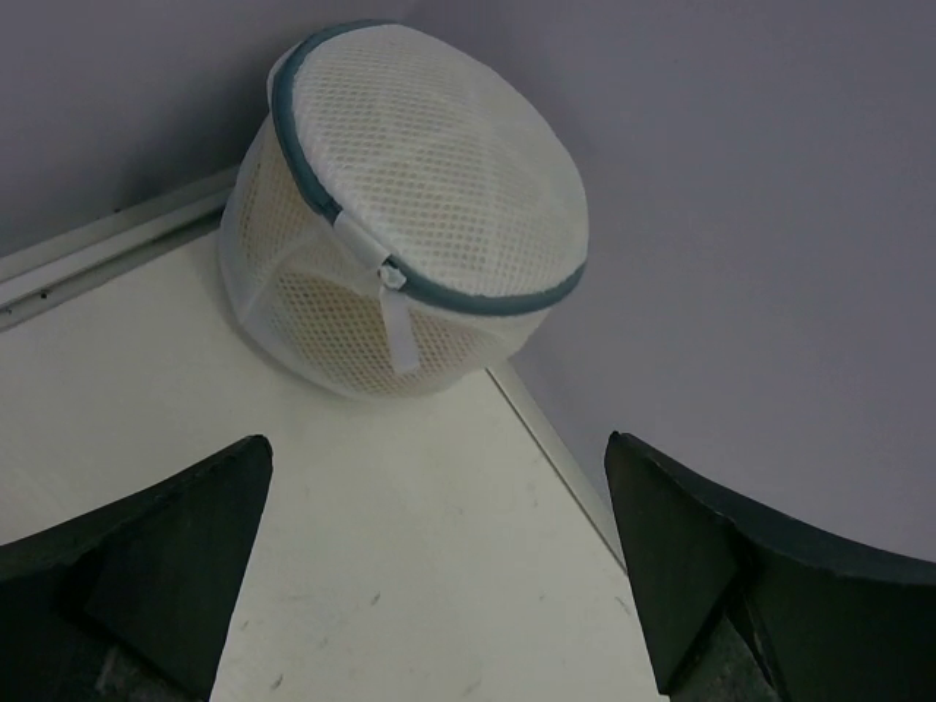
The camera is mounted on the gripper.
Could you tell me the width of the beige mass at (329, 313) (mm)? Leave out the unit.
165

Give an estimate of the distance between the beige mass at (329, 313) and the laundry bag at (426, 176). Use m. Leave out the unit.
0.08

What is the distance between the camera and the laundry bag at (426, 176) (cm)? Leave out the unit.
24

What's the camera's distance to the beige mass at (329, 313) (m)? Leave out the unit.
0.26

